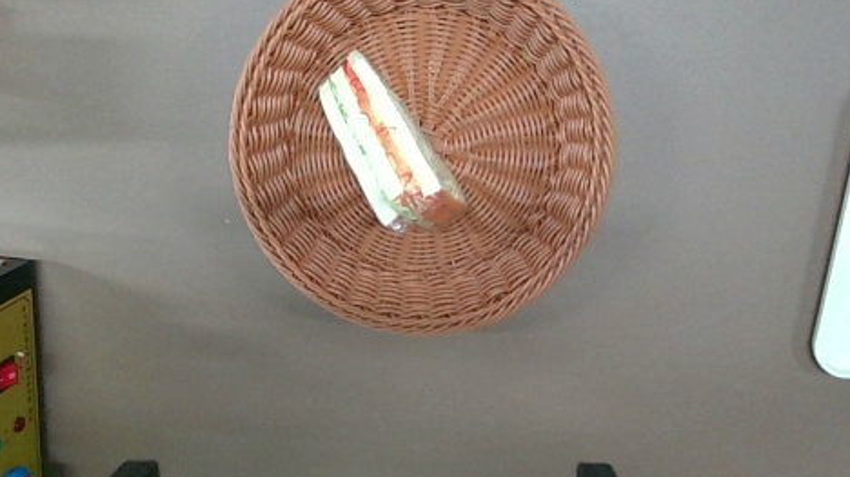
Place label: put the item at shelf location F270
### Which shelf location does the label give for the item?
Shelf location F270

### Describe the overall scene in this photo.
A round, brown woven basket sits on a plain grey surface with a wrapped sandwich inside it. Part of a yellow and black object with red and blue details shows at the left edge, and part of a white object with a rounded corner shows at the right edge. Two dark tips, likely the gripper's, poke in at the bottom.

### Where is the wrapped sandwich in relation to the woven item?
The sandwich is in the round woven basket.

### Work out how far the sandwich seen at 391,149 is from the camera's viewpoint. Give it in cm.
49.1

